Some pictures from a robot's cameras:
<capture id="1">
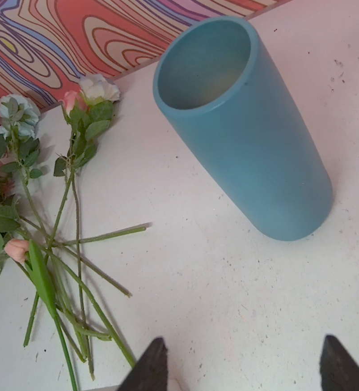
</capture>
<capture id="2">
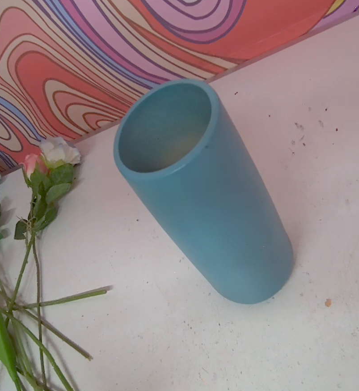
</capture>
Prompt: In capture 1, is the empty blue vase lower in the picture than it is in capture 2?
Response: No.

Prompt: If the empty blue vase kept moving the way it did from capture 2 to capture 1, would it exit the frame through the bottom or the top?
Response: The top.

